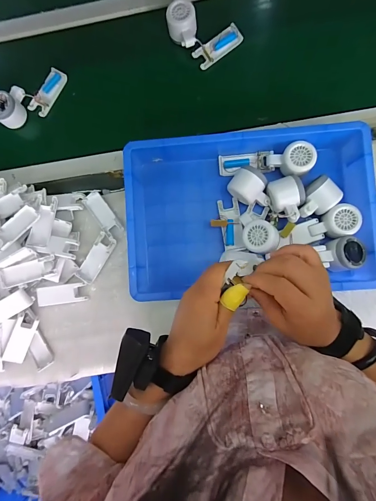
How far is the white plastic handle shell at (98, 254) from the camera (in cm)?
59.5
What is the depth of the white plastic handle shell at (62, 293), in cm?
59.1
